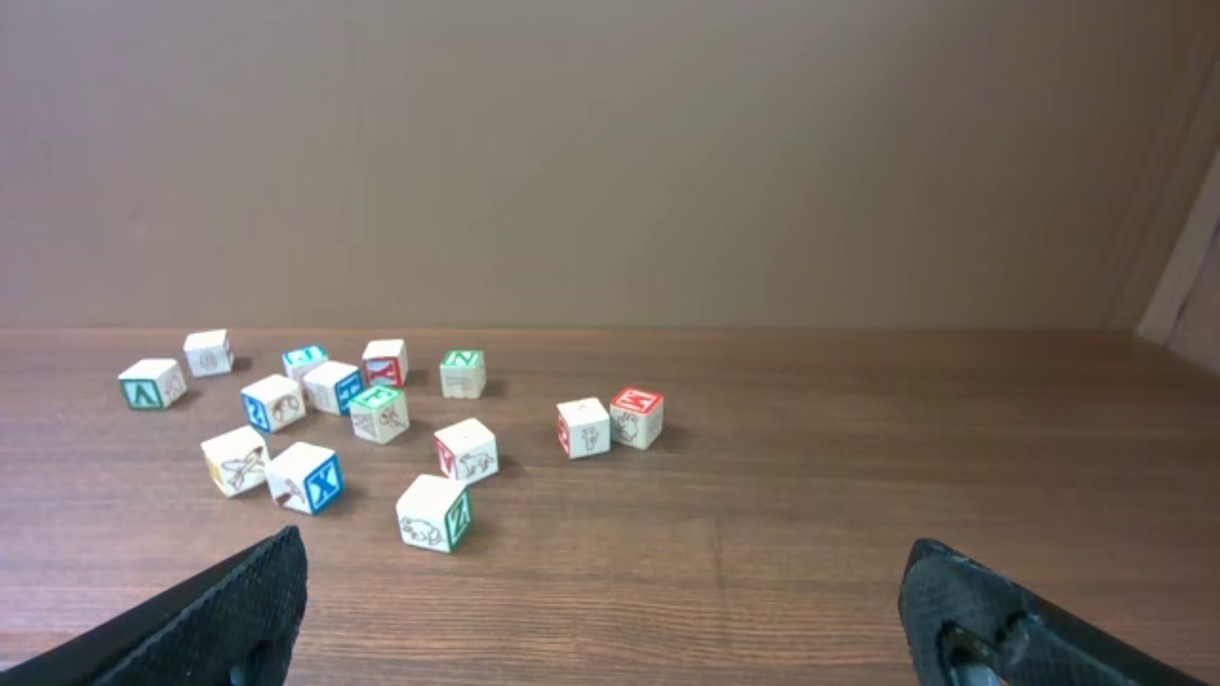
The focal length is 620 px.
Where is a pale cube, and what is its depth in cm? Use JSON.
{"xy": [235, 450], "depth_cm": 39.1}
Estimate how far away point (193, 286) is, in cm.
62.2
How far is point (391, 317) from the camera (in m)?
0.64
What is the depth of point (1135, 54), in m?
0.53
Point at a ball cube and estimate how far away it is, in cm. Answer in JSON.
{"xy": [149, 382], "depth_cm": 48.2}
